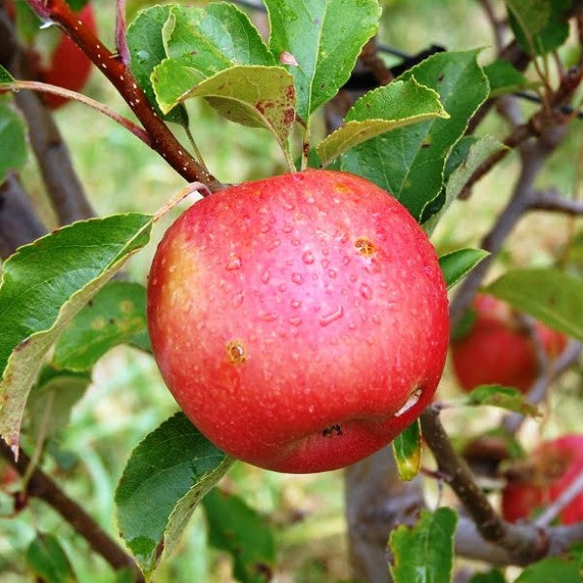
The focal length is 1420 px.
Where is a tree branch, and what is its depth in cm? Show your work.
Position in the image: (477, 501)
Opposite edges: (421, 416), (531, 562)
Size in the image = √((531 − 421)² + (562 − 416)²) = 183 px
Actual size ≈ 6.1 cm
Distance = focal length × actual size / size in the image = 1420 × 6.1 / 183 = 47.3 cm
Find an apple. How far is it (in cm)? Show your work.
Position in the image: (299, 319)
Opposite edges: (177, 220), (416, 415)
Size in the image = √((416 − 177)² + (415 − 220)²) = 308 px
Actual size ≈ 7.5 cm
Distance = focal length × actual size / size in the image = 1420 × 7.5 / 308 = 34.6 cm
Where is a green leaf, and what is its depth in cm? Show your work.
Position in the image: (423, 140)
Opposite edges: (386, 188), (477, 51)
Size in the image = √((477 − 386)² + (188 − 51)²) = 164 px
Actual size ≈ 4.8 cm
Distance = focal length × actual size / size in the image = 1420 × 4.8 / 164 = 41.6 cm
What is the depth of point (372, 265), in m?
0.343
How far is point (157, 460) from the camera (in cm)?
39.0
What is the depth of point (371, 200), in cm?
35.8
